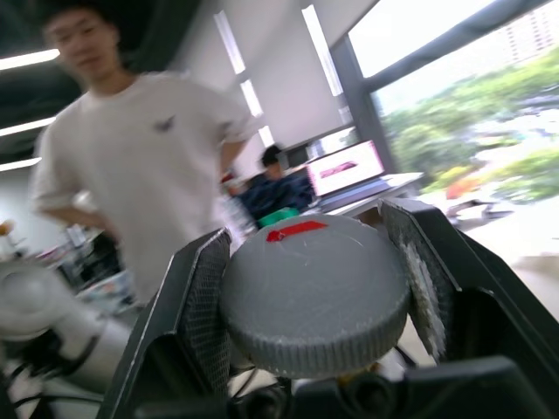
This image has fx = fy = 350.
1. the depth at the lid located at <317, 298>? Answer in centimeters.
7.8 centimeters.
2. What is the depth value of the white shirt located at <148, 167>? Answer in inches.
38.1 inches.
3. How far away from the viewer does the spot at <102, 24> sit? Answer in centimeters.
91.6 centimeters.
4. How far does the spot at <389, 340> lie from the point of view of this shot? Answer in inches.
2.9 inches.
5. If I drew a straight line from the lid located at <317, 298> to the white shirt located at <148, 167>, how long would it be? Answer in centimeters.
97.2 centimeters.
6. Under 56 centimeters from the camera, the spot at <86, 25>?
No.
